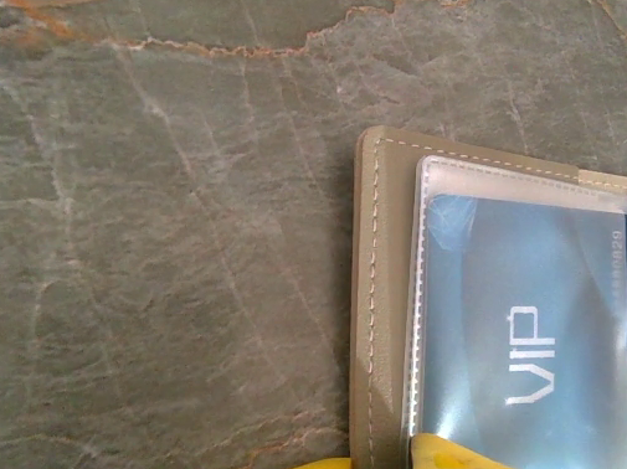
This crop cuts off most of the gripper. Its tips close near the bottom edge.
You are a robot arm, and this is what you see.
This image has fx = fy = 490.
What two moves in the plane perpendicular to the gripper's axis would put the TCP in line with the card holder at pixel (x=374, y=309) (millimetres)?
2 mm to the left, then 26 mm up.

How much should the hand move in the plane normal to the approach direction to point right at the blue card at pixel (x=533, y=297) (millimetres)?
32 mm to the right, then 23 mm up.

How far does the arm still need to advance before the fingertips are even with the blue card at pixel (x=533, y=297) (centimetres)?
2.6 cm.

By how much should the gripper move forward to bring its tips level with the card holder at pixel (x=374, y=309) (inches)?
0.6 in.

